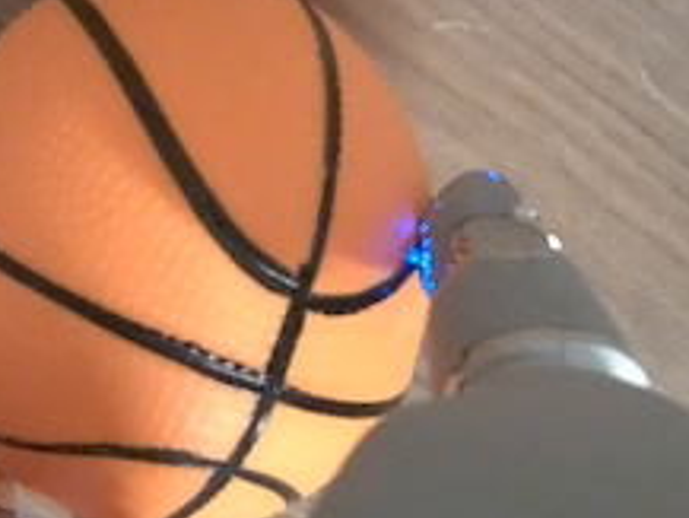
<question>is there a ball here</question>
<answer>yes</answer>
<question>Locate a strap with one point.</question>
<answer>can't see any strap</answer>
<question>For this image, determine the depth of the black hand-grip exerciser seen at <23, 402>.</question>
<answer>not visible</answer>
